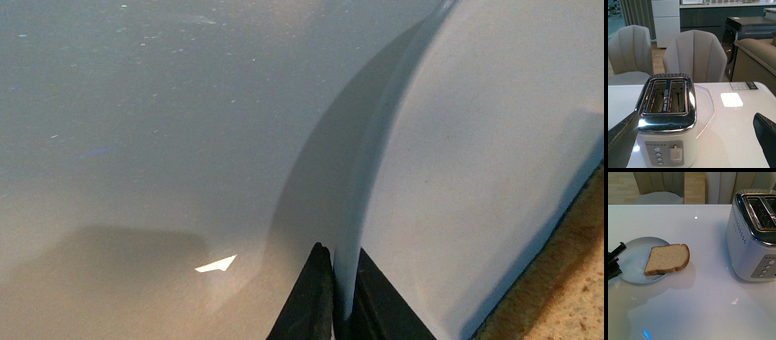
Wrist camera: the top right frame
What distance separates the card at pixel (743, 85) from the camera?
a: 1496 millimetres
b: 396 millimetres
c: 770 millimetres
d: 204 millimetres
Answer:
c
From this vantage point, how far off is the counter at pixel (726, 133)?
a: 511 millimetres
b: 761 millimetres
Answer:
a
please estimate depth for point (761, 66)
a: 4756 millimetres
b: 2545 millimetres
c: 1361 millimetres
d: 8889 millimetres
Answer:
c
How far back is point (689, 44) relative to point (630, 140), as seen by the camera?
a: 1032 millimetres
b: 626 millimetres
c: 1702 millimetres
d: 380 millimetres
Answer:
a
